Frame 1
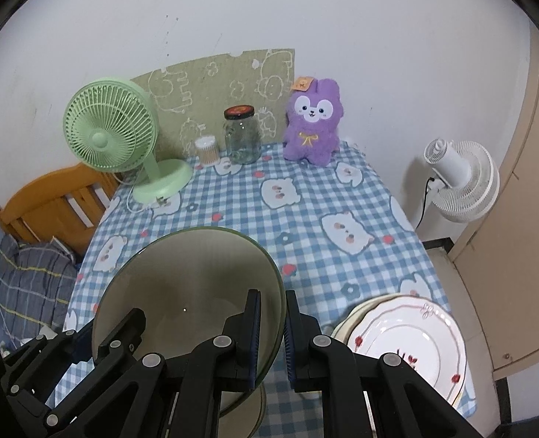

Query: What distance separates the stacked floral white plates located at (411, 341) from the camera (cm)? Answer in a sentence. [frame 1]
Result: The camera is 21.9 centimetres from the stacked floral white plates located at (411, 341).
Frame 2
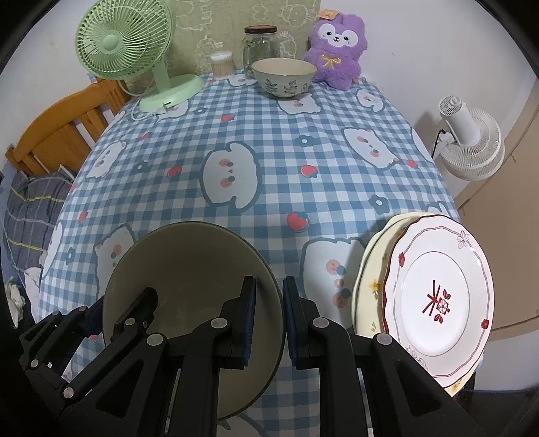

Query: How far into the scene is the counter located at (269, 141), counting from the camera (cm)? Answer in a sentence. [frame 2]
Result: That's 28.6 centimetres.
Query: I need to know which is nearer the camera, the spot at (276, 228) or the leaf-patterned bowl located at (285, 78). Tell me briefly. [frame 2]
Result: Going with the spot at (276, 228).
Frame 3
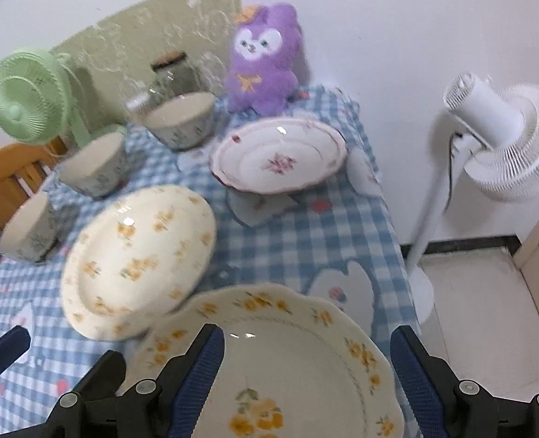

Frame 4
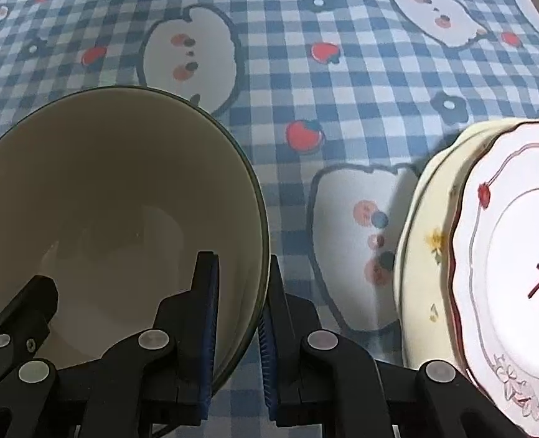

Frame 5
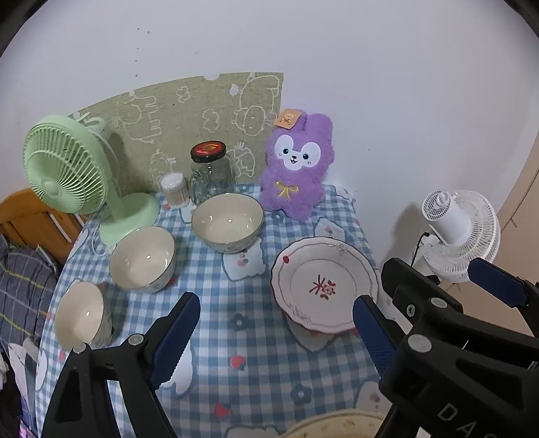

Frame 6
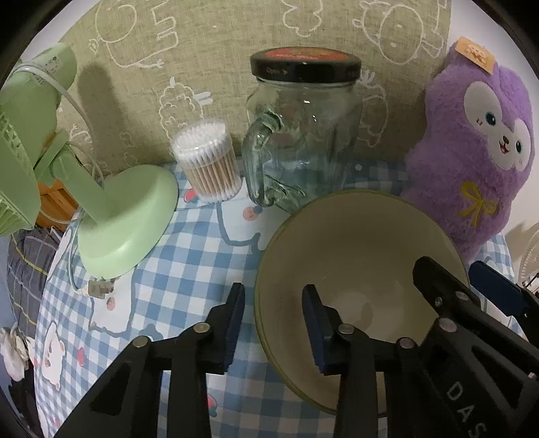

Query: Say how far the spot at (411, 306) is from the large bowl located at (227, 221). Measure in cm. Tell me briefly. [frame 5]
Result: Approximately 37.3 centimetres.
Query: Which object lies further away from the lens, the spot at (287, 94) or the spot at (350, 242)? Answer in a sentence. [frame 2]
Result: The spot at (287, 94) is the more distant one.
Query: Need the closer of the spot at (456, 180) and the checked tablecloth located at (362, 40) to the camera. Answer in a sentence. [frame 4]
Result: I'd say the spot at (456, 180).
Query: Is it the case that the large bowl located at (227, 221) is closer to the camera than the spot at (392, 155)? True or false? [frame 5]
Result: true
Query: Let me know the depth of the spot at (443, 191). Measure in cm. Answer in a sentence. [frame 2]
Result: The camera is 25.0 centimetres from the spot at (443, 191).
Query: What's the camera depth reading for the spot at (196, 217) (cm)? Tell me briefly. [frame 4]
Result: Somewhere near 13.9 centimetres.
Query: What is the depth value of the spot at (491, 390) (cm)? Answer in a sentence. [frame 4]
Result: The camera is 13.7 centimetres from the spot at (491, 390).
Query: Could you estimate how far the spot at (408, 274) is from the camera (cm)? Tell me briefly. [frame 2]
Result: 16.6 centimetres from the camera.
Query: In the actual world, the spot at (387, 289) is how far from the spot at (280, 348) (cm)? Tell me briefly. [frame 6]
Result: Somewhere around 8.7 centimetres.
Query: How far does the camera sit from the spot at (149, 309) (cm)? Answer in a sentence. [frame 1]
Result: The camera is 14.4 centimetres from the spot at (149, 309).
